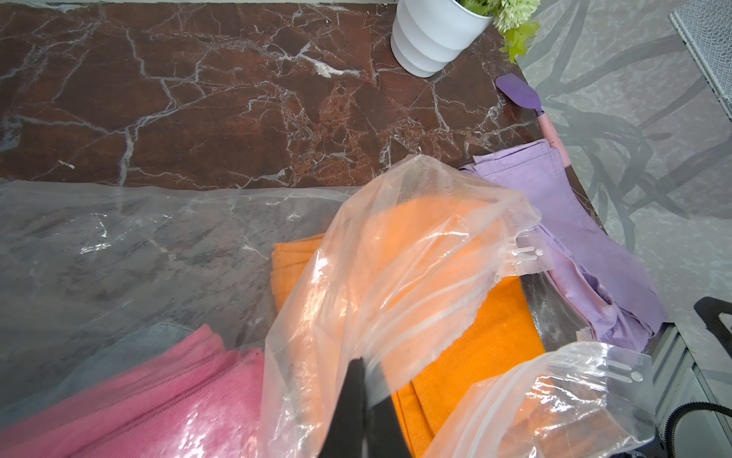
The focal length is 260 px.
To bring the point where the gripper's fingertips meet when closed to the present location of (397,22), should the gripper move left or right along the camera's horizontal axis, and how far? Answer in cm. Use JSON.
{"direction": "right", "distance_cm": 4.7}

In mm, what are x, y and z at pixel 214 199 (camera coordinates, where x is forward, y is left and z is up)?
(253, 148, 26)

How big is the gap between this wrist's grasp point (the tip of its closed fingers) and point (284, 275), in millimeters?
170

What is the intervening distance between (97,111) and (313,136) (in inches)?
7.86

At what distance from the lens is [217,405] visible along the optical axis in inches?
6.00

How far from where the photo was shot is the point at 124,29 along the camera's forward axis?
26.1 cm

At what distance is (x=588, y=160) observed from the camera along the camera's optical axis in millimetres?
534

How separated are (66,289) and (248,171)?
0.542 ft

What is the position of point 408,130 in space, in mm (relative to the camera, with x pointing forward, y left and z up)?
(372, -64, 131)

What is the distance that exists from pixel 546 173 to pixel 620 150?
0.659ft

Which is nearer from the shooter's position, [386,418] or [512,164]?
[386,418]

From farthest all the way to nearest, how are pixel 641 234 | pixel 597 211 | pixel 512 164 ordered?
1. pixel 597 211
2. pixel 641 234
3. pixel 512 164

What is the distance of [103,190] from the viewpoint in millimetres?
222

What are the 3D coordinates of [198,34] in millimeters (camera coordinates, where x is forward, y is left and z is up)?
(289, 188, 204)

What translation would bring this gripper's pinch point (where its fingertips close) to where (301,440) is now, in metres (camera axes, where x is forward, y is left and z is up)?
(0.065, 0.039, -0.074)

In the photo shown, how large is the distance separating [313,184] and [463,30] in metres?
0.26

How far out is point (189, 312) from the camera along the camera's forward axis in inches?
8.81

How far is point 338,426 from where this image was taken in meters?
0.07

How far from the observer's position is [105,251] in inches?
8.36

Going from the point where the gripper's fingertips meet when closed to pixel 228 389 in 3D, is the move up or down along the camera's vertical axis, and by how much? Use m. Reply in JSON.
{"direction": "down", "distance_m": 0.043}

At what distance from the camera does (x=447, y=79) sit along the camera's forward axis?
0.43m

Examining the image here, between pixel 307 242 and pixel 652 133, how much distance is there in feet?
2.02

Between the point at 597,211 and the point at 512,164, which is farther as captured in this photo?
the point at 597,211

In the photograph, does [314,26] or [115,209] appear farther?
[314,26]

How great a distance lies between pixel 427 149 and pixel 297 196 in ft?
0.67

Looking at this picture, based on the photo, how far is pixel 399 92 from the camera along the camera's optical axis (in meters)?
0.38

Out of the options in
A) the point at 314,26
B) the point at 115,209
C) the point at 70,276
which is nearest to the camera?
the point at 70,276
